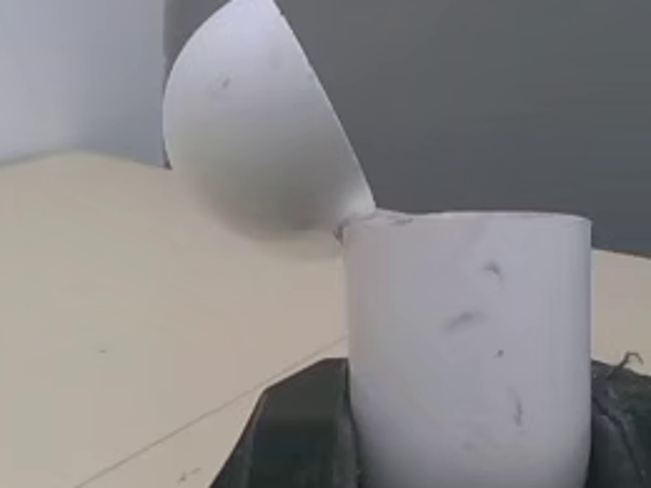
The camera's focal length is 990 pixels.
In this picture, how far from the camera is the point at (x=71, y=464)? Roughly is fine. -> 13 in.
Give me the depth of the point at (x=406, y=228). Roughly is fine. -> 3 in.
What's the camera depth reading for the point at (x=481, y=306)? Roughly is fine. -> 3 in.
Range to the point at (x=522, y=233)? Roughly is fine. -> 3 in.
What distance is the point at (x=537, y=331) from the camera at? Roughly is fine. -> 3 in.
What distance separates the point at (x=522, y=233) from the point at (x=71, y=464)? Roughly is fine. -> 11 in.
